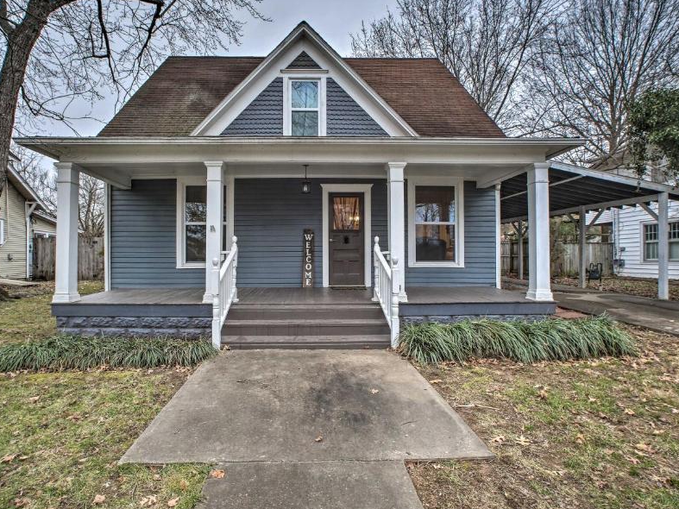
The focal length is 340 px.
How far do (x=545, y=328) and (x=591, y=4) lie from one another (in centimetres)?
1491

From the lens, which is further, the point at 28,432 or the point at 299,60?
the point at 299,60

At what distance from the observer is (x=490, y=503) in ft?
7.55

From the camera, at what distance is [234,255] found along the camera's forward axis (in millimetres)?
5747

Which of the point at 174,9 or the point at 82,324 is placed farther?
the point at 174,9

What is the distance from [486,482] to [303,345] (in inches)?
121

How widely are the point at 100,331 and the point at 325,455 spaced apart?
4.40 meters

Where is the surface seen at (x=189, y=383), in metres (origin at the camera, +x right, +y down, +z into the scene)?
(-1.77, 1.50, 3.91)

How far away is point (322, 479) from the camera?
7.95ft

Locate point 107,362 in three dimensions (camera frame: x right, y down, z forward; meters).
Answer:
(-3.21, 1.48, 4.49)

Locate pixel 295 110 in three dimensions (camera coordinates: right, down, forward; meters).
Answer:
(-0.93, -2.93, 6.91)

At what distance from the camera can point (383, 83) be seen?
900 centimetres

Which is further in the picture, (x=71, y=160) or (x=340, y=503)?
(x=71, y=160)

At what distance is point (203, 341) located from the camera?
16.3 ft

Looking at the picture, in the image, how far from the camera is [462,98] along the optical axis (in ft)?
28.9

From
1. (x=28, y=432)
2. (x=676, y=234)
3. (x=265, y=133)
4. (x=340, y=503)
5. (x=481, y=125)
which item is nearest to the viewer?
(x=340, y=503)

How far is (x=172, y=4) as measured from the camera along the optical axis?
24.5ft

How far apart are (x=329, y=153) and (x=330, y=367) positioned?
3.42m

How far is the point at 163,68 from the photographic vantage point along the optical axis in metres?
8.74

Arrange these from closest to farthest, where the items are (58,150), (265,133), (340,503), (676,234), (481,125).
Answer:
(340,503)
(58,150)
(265,133)
(481,125)
(676,234)

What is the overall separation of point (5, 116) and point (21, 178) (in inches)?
335

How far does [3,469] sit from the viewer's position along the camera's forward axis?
2.38m

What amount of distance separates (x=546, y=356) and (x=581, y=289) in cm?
806
